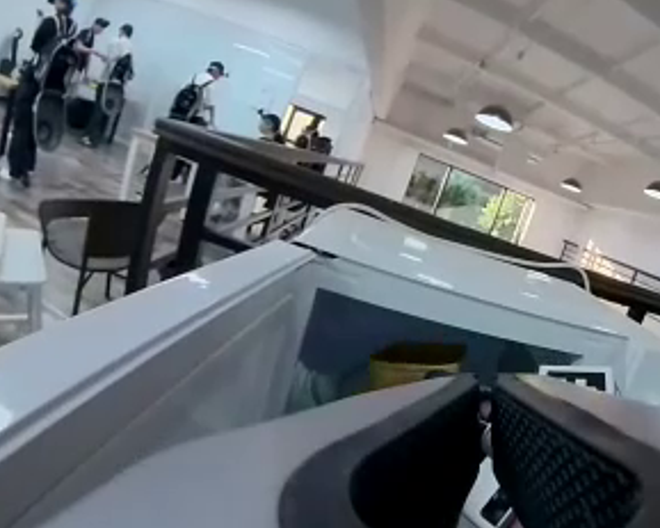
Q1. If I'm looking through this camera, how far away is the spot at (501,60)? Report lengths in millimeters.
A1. About 4261 mm.

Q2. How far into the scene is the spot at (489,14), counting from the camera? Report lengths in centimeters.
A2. About 326.4 cm.

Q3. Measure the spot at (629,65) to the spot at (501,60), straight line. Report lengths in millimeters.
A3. About 2029 mm.

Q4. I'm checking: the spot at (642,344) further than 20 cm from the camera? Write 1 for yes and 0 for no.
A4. 1

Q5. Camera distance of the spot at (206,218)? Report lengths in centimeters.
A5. About 99.0 cm.

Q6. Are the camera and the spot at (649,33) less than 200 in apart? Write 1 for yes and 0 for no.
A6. 1

